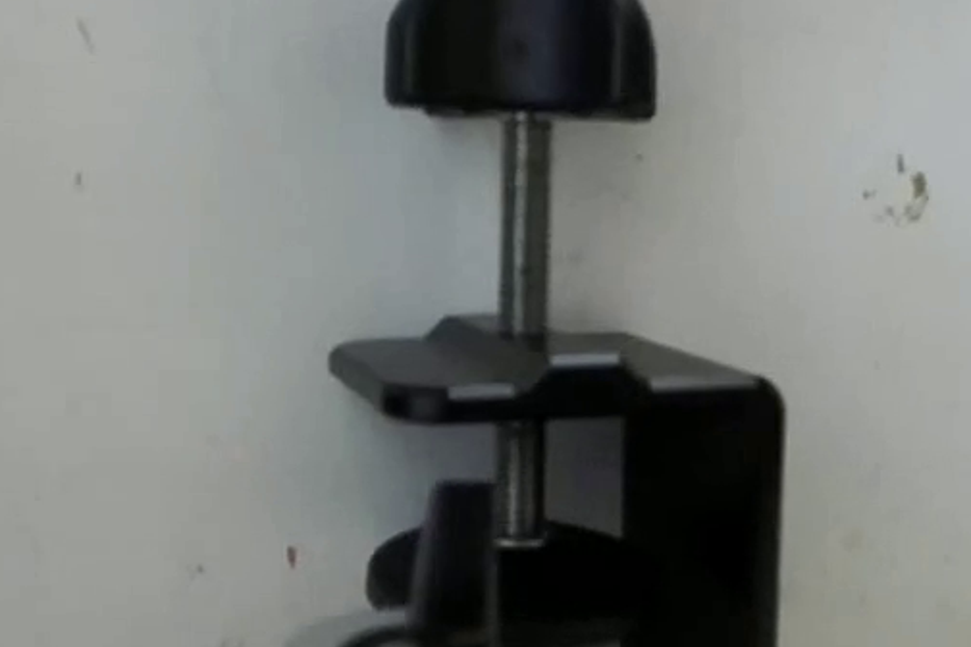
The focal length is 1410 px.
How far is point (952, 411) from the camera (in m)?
0.253
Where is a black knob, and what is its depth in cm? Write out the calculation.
Pixel: (523, 39)
Opposite edges: (390, 34), (652, 40)
Apparent size = √((652 − 390)² + (40 − 34)²) = 262 px
True size ≈ 3.6 cm
Depth = focal length × true size / apparent size = 1410 × 3.6 / 262 = 19.4 cm
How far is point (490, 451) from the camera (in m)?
0.226
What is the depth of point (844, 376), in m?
0.245
